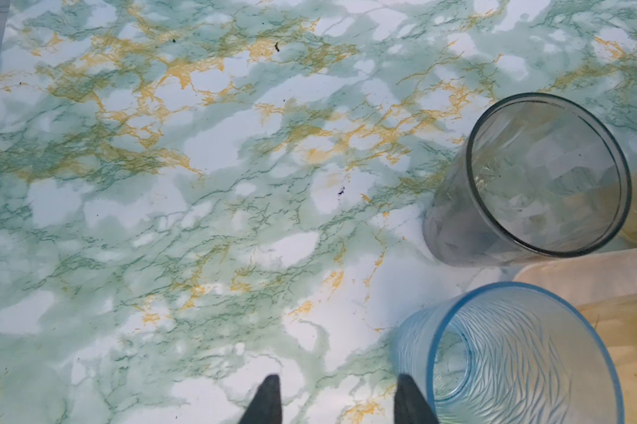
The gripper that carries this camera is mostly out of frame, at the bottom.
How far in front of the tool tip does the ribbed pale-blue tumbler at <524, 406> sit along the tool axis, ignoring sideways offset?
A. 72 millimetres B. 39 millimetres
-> A
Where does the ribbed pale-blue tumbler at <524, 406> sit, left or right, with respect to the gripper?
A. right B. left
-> A
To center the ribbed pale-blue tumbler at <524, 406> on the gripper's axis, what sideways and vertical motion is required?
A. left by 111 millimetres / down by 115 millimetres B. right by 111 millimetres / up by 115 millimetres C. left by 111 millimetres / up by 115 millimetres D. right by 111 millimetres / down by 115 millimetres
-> D
